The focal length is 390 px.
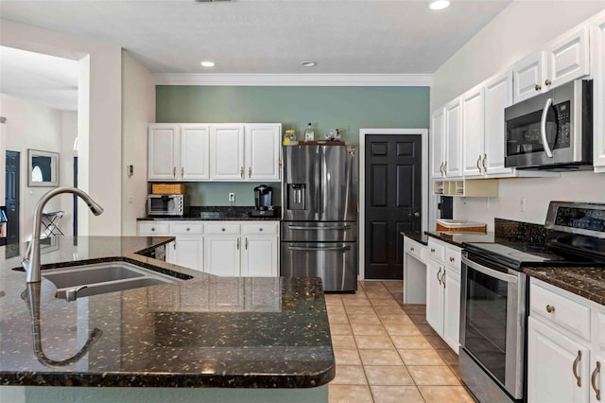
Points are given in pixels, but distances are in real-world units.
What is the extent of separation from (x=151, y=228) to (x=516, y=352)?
159 inches

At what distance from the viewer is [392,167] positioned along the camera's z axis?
5316 mm

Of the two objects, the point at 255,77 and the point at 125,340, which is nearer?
the point at 125,340

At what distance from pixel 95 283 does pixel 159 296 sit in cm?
91

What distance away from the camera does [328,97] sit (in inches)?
208

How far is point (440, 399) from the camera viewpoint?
2.37m

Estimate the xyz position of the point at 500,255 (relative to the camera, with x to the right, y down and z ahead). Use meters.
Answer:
(1.07, 0.29, 2.09)

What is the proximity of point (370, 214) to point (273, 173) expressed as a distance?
145cm

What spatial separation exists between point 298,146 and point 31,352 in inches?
160

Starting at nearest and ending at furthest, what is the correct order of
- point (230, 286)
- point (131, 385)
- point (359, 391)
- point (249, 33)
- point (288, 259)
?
point (131, 385) → point (230, 286) → point (359, 391) → point (249, 33) → point (288, 259)

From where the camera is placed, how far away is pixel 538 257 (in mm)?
2031

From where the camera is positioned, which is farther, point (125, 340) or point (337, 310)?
point (337, 310)

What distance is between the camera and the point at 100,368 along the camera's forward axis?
0.74m

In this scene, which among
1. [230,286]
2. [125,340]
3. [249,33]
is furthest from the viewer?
[249,33]

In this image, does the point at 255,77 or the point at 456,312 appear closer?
the point at 456,312

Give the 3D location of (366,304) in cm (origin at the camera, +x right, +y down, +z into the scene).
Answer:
(71, 115, 433)

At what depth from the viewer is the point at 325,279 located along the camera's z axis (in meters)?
4.71

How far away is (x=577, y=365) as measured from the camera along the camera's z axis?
1.52 meters

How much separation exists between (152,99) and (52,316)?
4.65m

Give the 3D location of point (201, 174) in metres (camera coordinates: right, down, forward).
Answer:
(-1.30, -0.35, 5.00)

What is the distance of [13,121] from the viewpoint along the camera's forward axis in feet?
21.0

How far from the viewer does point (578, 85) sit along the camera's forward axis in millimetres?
1866

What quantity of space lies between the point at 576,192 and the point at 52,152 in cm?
810
